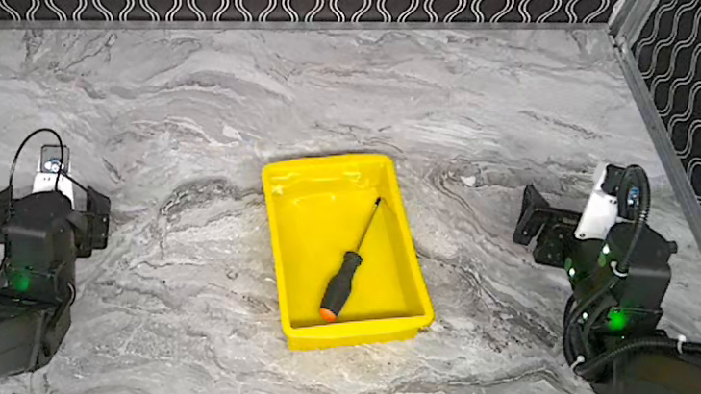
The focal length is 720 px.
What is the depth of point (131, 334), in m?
0.897
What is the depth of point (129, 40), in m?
1.209
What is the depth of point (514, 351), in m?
0.885
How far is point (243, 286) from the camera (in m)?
0.934
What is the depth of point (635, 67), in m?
1.245
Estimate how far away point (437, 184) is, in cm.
103.3
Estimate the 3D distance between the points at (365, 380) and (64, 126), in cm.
57.1
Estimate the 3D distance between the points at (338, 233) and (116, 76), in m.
0.444
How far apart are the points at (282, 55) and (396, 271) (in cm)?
41.3
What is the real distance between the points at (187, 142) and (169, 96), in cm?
9.6
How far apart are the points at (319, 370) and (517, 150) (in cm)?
45.2
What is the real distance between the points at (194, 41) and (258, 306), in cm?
47.4
